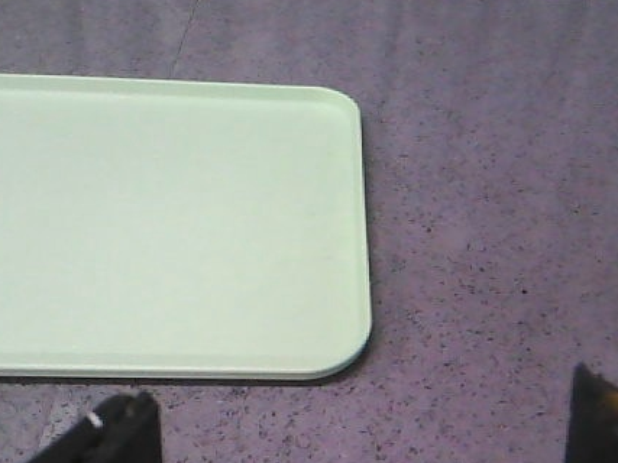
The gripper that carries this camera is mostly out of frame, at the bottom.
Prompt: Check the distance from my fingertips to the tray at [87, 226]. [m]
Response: 0.335 m

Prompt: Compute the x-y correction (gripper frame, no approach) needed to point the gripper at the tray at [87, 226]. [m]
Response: 0.154 m left / 0.064 m down

